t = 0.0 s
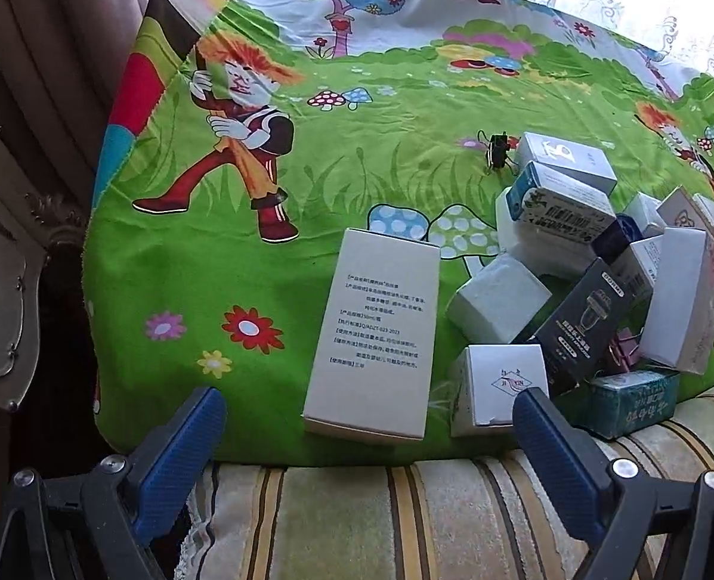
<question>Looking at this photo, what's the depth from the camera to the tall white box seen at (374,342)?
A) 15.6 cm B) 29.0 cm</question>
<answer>A)</answer>
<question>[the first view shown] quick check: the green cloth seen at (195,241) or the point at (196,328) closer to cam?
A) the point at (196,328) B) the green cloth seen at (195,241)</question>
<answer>A)</answer>
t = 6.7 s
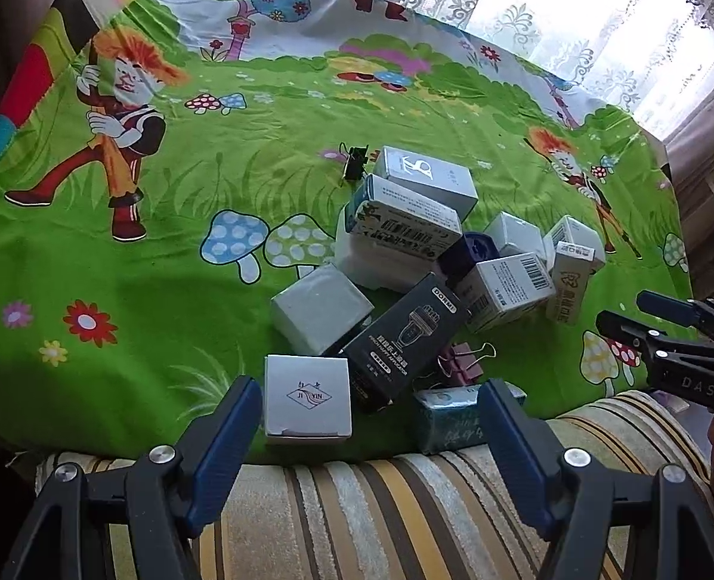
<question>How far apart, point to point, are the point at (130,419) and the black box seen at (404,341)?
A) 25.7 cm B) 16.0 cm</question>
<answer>B)</answer>
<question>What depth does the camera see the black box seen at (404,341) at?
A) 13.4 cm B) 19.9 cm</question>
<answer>B)</answer>
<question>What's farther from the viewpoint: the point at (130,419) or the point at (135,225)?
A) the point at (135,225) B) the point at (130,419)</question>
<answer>A)</answer>
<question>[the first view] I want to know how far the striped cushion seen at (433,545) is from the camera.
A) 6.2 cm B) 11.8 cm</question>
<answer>B)</answer>
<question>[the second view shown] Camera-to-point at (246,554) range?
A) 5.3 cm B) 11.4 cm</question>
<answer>B)</answer>
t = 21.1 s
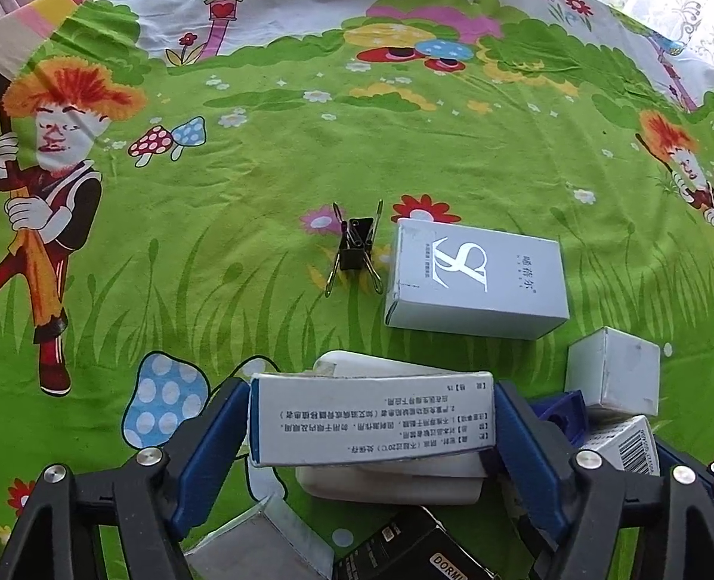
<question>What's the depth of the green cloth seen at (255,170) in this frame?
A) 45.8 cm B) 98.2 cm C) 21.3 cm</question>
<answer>C)</answer>
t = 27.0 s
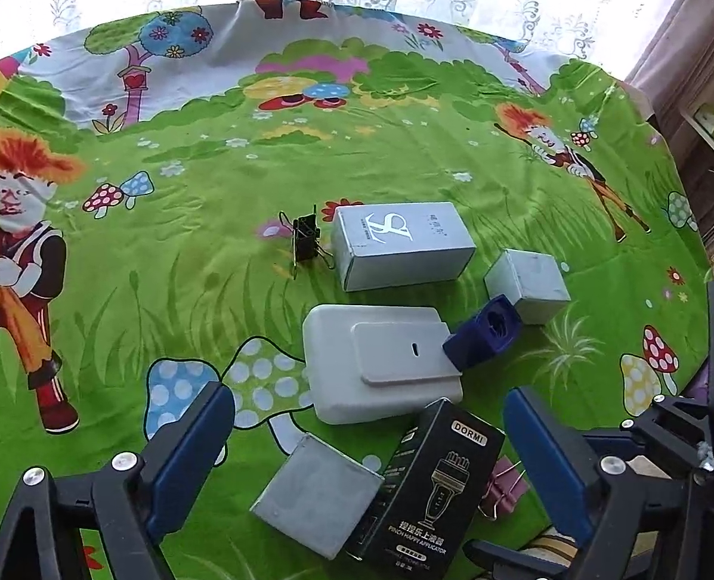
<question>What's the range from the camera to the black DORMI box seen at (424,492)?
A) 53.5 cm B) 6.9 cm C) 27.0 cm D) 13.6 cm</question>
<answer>D)</answer>
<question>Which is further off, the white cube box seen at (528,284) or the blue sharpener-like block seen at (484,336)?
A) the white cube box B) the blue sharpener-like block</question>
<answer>A)</answer>
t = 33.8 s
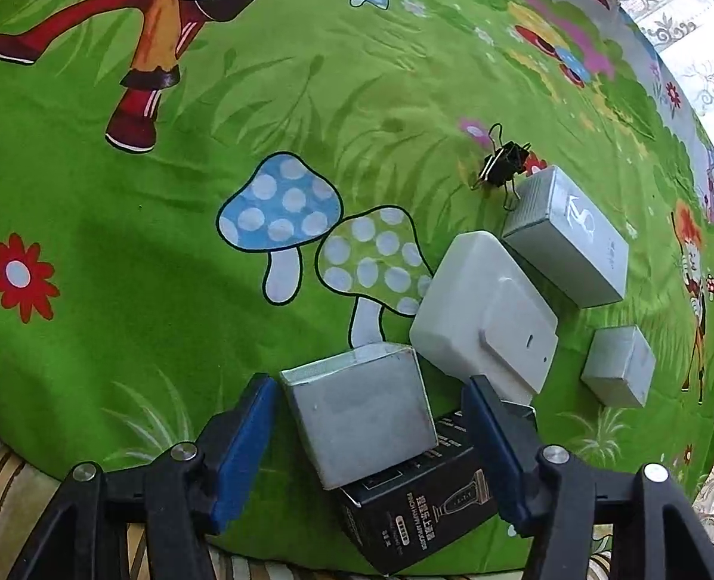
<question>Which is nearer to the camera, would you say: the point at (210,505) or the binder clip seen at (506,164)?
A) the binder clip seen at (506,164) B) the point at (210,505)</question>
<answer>B)</answer>
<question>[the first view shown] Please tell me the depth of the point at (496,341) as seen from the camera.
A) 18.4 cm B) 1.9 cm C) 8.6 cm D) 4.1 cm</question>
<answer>A)</answer>
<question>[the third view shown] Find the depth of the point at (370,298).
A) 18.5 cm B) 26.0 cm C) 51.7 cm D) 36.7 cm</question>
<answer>A)</answer>
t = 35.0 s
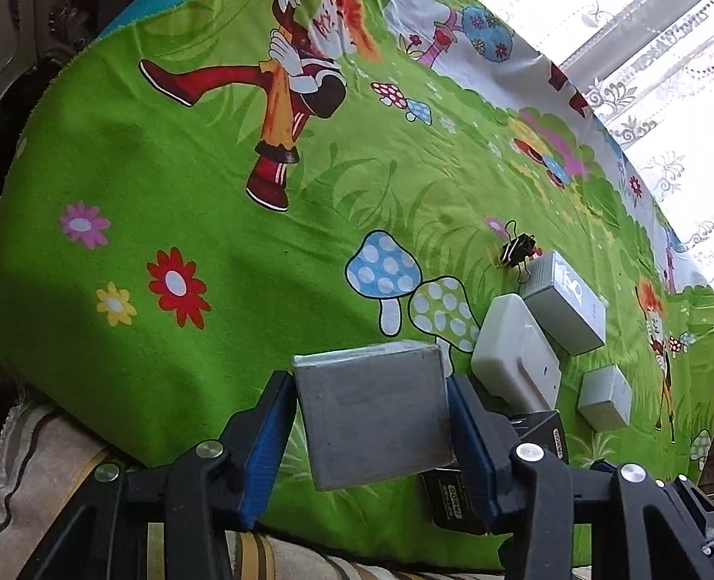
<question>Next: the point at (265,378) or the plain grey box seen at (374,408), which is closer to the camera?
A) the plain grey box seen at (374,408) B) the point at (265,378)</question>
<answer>A)</answer>
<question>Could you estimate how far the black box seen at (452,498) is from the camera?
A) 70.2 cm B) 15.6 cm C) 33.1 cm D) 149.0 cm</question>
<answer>B)</answer>
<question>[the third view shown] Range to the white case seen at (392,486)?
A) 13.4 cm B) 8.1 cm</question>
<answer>A)</answer>
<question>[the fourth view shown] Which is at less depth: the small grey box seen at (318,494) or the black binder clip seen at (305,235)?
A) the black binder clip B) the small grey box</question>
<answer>B)</answer>
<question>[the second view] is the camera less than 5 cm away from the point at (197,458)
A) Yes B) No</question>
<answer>B)</answer>
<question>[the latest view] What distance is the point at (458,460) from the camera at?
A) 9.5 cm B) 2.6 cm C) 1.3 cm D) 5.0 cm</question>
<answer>A)</answer>
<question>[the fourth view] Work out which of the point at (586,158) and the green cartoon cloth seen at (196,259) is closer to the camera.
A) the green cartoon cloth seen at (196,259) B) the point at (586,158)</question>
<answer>A)</answer>
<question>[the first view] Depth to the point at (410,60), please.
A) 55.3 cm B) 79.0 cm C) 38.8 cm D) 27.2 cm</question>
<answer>C)</answer>
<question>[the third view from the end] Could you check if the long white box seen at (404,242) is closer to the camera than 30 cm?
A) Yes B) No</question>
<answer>A)</answer>
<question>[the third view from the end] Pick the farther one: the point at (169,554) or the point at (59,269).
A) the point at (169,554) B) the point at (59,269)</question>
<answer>B)</answer>
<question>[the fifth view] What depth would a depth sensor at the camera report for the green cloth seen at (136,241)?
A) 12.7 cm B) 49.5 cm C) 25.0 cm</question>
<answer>A)</answer>
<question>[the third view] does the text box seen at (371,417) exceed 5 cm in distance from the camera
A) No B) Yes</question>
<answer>B)</answer>
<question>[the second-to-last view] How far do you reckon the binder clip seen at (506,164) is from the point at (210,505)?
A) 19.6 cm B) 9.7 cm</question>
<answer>A)</answer>
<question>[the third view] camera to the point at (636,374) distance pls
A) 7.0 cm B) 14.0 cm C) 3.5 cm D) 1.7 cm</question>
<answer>B)</answer>
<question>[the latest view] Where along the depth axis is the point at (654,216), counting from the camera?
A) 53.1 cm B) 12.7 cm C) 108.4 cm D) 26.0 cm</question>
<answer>A)</answer>
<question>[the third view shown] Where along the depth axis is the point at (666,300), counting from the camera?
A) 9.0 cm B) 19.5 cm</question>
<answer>B)</answer>
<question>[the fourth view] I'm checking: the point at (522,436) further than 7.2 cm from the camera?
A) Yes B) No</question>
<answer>A)</answer>
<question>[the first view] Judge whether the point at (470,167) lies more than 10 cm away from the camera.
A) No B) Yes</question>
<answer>B)</answer>
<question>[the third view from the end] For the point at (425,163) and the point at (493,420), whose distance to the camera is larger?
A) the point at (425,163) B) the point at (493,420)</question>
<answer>A)</answer>
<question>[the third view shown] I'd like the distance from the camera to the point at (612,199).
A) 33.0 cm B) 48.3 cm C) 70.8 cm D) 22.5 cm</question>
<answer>D)</answer>
